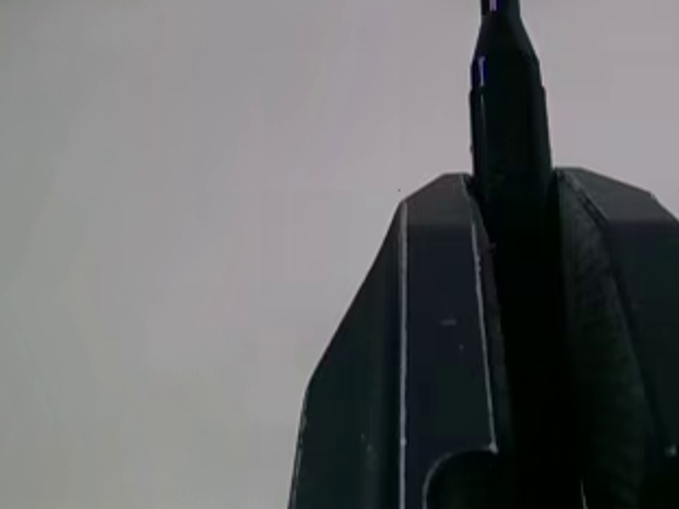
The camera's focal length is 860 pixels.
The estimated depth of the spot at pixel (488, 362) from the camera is 64 mm.
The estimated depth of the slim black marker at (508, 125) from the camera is 95 mm.
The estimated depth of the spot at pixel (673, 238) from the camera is 72 mm.
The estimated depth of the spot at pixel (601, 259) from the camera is 71 mm.
